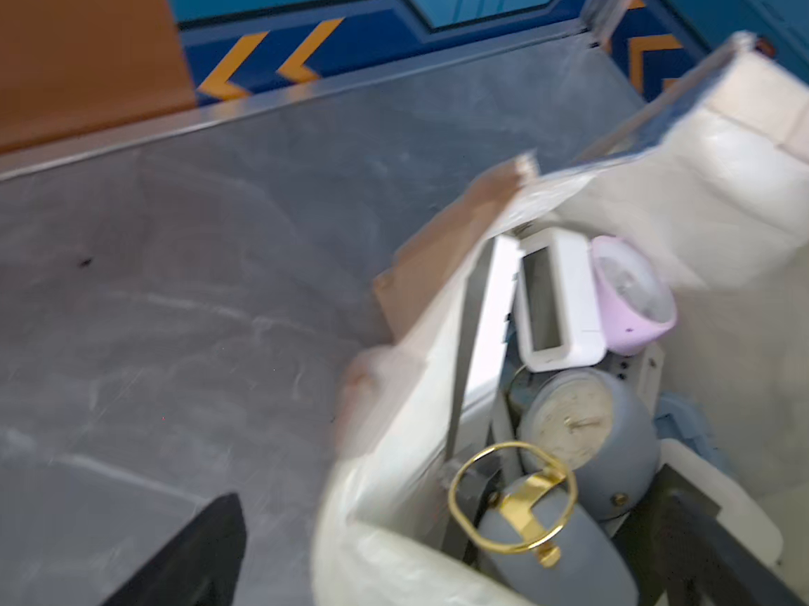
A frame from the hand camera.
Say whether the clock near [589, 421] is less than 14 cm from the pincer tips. no
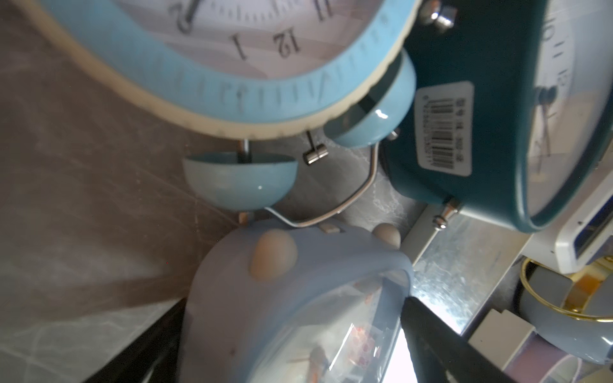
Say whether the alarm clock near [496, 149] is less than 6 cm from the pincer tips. no
